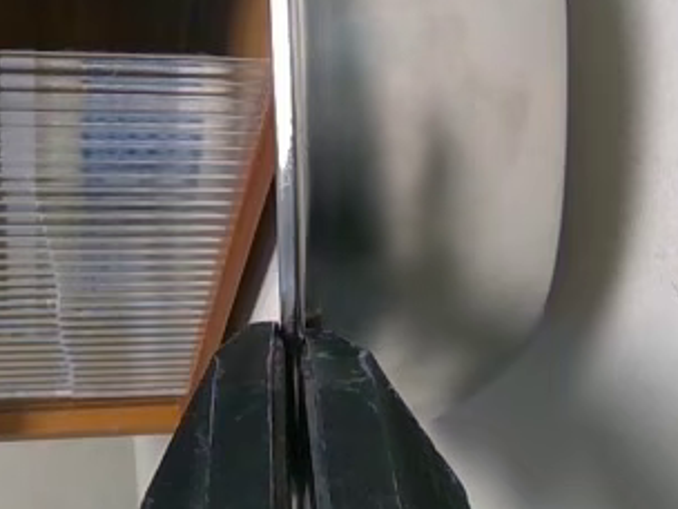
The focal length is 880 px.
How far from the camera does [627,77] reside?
0.492ft

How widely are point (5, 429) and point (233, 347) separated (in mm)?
337

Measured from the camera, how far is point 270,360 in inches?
3.79

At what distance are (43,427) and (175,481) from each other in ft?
1.161

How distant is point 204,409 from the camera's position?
87mm

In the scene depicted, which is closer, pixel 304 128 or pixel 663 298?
pixel 304 128

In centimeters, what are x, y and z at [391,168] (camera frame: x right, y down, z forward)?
(0.6, -1.1, 11.5)

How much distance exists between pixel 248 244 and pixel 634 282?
182mm

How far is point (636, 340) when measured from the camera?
14.7 centimetres

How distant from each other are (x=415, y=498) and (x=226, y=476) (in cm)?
1.6

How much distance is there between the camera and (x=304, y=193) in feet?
0.341

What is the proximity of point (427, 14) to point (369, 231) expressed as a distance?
3.1 centimetres

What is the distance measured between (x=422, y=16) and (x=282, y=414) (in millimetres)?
59

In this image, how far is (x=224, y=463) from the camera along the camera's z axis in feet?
0.259

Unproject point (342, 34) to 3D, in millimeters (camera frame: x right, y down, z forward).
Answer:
(0, -26, 109)

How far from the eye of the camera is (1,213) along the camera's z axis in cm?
29.5

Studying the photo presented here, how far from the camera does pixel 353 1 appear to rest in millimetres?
109

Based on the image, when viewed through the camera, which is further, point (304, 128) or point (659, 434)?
point (659, 434)

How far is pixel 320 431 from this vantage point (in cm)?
8.5

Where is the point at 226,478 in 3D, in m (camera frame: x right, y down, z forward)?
(-0.010, 0.020, 0.077)
